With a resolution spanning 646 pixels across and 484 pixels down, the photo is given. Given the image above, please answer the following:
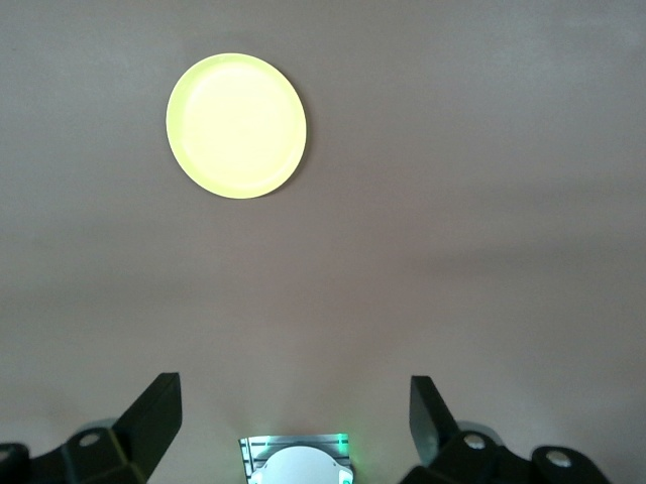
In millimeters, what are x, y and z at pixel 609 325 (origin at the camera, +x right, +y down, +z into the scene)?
(452, 130, 616)

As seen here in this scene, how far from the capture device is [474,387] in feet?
2.16

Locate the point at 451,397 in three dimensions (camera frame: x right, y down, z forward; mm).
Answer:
(216, 265, 667)

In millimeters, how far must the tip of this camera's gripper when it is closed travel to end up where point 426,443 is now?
59

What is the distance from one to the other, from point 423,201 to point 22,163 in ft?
1.88

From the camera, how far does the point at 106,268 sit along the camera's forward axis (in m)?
0.60

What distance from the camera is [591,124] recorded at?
0.52 m

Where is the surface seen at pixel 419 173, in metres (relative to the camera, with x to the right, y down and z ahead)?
(0.131, -0.097, 0.546)

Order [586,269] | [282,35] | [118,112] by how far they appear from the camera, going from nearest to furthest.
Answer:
[282,35] → [118,112] → [586,269]

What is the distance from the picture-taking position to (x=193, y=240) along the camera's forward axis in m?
0.58

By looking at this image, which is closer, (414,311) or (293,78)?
(293,78)

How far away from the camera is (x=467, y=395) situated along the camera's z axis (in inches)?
26.15

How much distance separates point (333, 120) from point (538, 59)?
0.27 metres

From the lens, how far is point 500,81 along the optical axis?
50.5 cm

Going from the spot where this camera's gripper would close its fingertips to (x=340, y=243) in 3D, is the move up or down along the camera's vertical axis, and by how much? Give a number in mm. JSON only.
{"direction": "up", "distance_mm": 60}

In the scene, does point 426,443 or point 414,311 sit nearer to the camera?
point 426,443

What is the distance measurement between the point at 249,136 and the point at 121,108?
17.8cm

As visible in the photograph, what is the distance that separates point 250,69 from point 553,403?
0.72 m

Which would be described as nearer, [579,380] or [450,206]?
[450,206]

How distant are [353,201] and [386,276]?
128 mm

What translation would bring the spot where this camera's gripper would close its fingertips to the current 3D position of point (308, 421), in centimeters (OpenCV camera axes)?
(-2.0, 25.7, 52.5)

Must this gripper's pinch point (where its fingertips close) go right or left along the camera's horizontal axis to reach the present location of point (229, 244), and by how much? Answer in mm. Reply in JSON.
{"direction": "left", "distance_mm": 133}

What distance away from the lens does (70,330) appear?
2.088 ft

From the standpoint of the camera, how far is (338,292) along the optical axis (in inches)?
23.89

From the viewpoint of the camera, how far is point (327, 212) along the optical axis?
22.29 inches

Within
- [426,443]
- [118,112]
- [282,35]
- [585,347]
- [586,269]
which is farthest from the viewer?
[585,347]

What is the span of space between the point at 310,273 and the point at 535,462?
1.660ft
